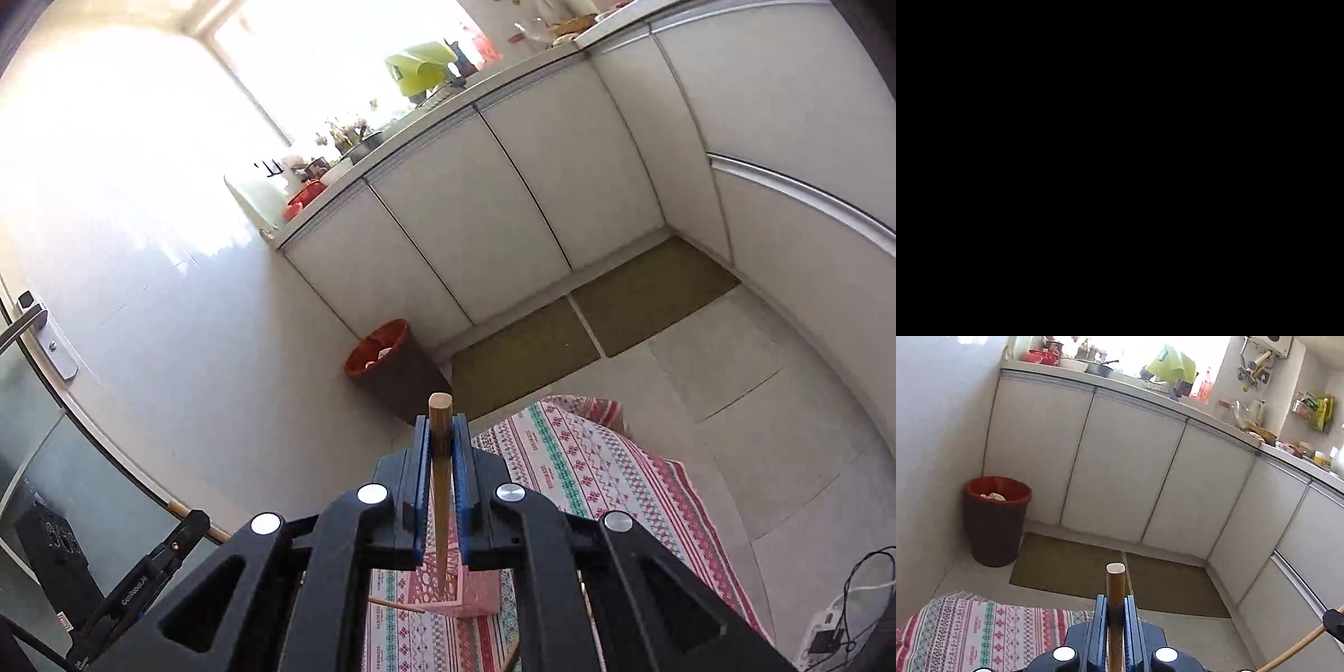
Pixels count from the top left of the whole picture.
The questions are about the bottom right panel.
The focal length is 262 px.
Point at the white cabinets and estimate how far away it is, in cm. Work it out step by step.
Position in the image: (1117, 463)
Opposite edges: (1077, 455), (1161, 487)
Span in pixels = √((1161 - 1077)² + (487 - 455)²) = 90 px
Real span ≈ 39.5 cm
Depth = focal length × real span / span in pixels = 262 × 39.5 / 90 = 115.0 cm
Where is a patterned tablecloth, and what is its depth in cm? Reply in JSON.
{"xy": [956, 645], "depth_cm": 38.7}
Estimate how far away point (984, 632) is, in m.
0.433
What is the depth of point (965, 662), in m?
0.366
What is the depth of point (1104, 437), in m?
1.008
